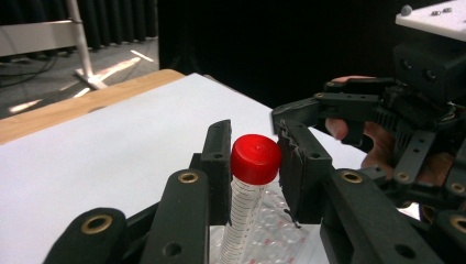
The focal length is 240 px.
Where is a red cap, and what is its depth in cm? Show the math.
Location: (256, 154)
Opposite edges: (256, 134), (256, 184)
Apparent span = 184 - 134 = 50 px
Real span: about 1.9 cm
Depth = focal length * real span / apparent span = 240 * 1.9 / 50 = 9.1 cm
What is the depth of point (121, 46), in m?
2.207
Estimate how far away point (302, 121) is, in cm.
20.5
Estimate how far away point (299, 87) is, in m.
1.053
